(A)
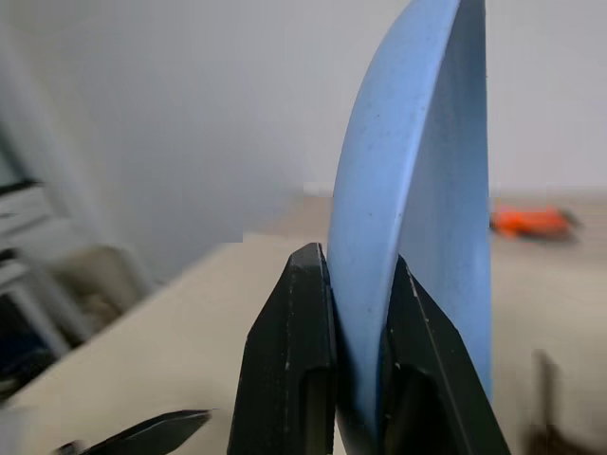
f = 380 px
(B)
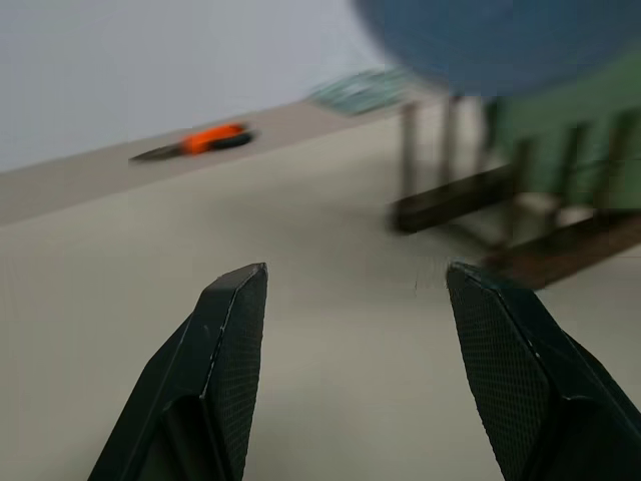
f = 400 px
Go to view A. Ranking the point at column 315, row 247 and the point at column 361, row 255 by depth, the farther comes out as the point at column 315, row 247.
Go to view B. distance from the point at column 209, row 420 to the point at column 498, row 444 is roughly 0.054 m
